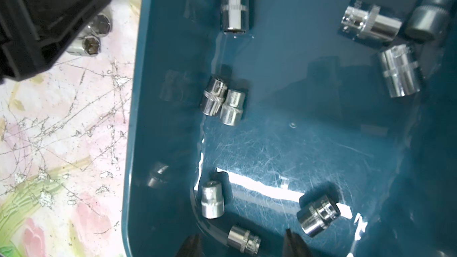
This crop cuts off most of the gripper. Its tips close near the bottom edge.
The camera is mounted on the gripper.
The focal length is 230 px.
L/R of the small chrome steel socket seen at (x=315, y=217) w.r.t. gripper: right
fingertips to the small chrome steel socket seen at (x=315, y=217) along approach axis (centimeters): 5
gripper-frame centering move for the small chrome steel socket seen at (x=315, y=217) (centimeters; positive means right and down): 5, 4
